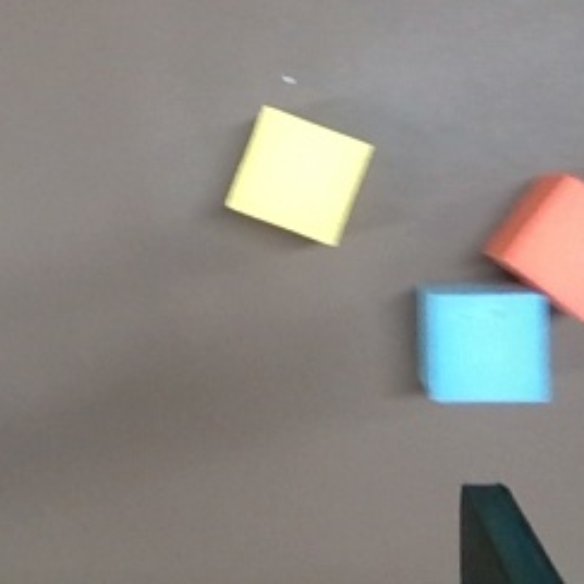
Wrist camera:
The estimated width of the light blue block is 0.070m.
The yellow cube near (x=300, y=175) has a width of 0.064m.
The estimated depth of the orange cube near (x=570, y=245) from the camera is 0.500m.
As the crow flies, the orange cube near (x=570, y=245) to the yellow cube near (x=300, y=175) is 0.151m.
